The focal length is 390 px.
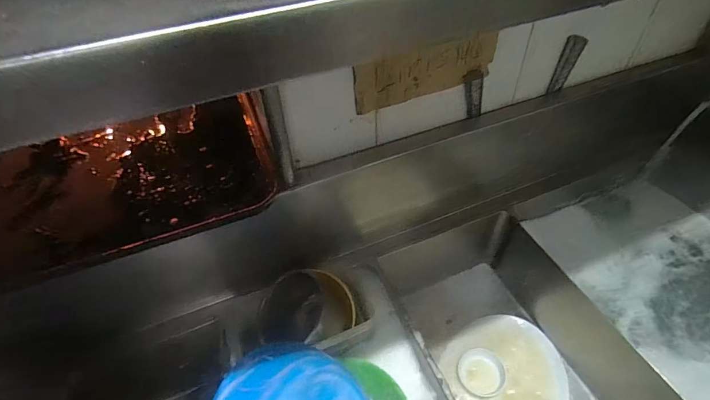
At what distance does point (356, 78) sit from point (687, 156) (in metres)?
1.021

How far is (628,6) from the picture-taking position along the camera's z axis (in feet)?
2.345

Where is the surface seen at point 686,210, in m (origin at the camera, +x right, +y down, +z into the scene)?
(0.879, 0.029, 0.990)

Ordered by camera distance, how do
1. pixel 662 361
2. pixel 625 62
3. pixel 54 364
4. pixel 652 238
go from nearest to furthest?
pixel 54 364 < pixel 662 361 < pixel 625 62 < pixel 652 238

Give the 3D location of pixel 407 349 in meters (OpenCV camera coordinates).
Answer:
(0.093, 0.263, 0.674)

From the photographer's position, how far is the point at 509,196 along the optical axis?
0.896 m

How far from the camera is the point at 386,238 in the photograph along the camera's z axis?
872 millimetres

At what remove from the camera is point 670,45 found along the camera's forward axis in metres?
0.826

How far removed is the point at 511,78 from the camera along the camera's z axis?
0.720m

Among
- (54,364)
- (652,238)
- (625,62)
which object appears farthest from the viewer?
(652,238)

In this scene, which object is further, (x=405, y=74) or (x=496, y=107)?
(x=496, y=107)

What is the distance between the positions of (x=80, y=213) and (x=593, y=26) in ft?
3.144

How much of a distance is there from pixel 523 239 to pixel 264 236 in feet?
1.881

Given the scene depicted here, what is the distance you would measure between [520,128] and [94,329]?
0.894 meters

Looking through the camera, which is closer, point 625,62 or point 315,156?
point 315,156

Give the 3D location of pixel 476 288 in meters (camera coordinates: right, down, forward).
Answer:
(0.305, 0.220, 0.948)

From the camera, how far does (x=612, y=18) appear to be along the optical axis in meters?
0.719

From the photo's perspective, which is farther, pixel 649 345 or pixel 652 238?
pixel 652 238

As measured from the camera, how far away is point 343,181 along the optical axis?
2.804 ft

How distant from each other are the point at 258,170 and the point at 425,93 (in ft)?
1.027

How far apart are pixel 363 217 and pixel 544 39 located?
19.55 inches

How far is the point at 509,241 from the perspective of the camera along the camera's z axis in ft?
2.889

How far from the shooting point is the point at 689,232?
91.7 centimetres
